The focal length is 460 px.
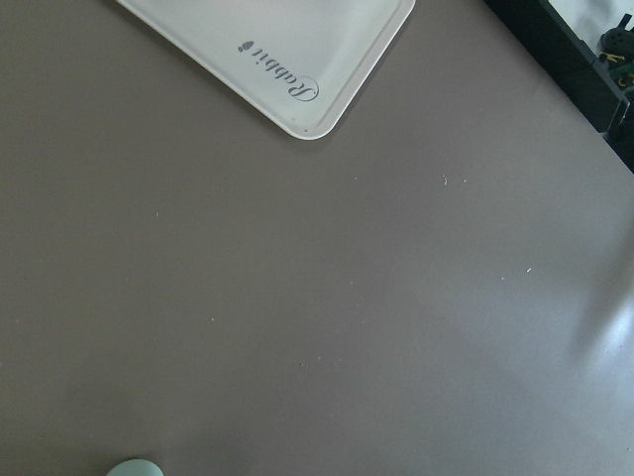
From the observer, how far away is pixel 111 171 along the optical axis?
1.344ft

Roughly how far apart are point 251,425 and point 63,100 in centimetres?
35.2

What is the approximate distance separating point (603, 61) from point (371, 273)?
0.523 meters

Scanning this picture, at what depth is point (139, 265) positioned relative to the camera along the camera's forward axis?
1.390 feet

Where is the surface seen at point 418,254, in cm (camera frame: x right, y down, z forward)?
(11.4, 1.5, 52.0)

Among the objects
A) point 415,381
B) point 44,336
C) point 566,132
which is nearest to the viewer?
point 44,336

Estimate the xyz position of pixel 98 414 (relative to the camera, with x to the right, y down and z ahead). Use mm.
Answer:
(-201, 159, 422)

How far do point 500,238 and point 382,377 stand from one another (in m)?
0.219

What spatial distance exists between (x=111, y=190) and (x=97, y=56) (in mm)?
117

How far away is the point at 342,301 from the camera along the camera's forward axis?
1.621 feet

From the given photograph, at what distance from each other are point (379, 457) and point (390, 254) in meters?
0.233

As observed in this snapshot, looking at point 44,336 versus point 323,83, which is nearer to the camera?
point 44,336

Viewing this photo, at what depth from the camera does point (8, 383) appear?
39.6 cm

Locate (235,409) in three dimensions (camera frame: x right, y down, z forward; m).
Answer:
(-0.083, 0.170, 0.465)

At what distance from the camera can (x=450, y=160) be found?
0.524m

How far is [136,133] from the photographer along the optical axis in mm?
414

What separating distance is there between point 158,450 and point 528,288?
0.461 metres

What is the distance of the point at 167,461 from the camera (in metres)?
0.447

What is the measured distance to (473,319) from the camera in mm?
552

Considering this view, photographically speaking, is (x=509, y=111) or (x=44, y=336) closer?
(x=44, y=336)

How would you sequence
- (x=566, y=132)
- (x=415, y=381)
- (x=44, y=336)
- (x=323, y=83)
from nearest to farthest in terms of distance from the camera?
(x=44, y=336), (x=323, y=83), (x=415, y=381), (x=566, y=132)

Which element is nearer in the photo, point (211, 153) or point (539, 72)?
point (211, 153)

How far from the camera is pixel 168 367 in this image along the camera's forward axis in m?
0.440
